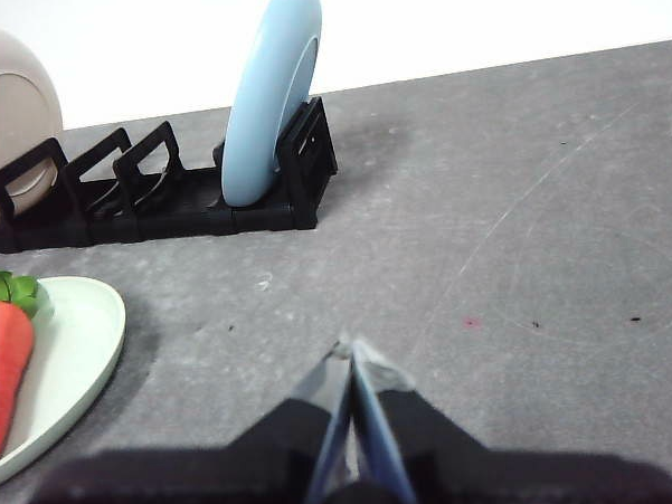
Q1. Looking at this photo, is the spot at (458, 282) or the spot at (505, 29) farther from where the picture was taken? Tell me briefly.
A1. The spot at (505, 29), by depth.

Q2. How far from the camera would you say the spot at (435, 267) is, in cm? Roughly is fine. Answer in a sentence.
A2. That's 35 centimetres.

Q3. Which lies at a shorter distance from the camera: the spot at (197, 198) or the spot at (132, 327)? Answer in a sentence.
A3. I'd say the spot at (132, 327).

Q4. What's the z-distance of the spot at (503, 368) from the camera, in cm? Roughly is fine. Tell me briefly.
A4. Maybe 27 centimetres.

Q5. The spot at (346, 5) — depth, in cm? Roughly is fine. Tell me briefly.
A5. 69 centimetres, roughly.

